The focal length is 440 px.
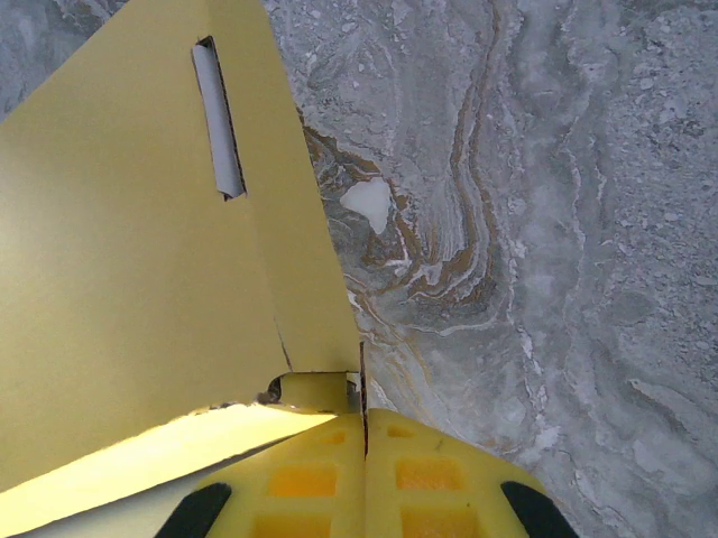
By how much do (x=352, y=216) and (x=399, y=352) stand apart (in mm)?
55

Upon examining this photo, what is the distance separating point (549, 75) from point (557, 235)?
0.057m

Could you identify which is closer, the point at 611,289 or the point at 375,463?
the point at 375,463

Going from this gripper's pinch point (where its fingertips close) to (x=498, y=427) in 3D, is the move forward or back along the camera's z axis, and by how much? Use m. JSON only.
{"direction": "forward", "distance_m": 0.060}

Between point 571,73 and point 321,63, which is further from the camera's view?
point 321,63

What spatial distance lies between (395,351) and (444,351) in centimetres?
1.8

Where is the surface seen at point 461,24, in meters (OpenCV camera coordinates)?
(0.038, -0.092, 0.163)

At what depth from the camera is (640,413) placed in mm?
142

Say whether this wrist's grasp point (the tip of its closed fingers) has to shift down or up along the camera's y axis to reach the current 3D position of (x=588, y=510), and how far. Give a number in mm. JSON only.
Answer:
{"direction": "down", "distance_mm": 45}

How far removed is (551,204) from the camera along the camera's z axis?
152 millimetres

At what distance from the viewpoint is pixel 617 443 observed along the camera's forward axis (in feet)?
0.471

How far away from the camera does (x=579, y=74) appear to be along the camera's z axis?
15.2cm

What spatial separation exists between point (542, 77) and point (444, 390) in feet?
0.386

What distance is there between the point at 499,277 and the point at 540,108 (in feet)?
0.203

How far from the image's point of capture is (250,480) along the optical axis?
0.214 feet

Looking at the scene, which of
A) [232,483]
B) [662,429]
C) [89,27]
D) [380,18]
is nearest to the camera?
[232,483]

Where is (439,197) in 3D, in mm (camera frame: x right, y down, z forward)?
(29, -27, 162)

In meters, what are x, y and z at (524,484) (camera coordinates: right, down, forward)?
(0.024, 0.031, 0.063)

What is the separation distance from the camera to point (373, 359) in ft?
0.543

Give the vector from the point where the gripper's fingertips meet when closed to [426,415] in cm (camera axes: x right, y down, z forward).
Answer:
(2.3, 1.8, 6.6)

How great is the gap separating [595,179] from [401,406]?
105 millimetres

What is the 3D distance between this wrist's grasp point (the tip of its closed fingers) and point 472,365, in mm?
74

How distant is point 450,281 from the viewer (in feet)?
0.525

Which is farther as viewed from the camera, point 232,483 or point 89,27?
point 89,27

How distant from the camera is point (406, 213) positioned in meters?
0.165

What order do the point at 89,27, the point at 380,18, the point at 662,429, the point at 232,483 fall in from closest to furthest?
the point at 232,483, the point at 662,429, the point at 380,18, the point at 89,27

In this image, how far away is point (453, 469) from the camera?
0.069 metres
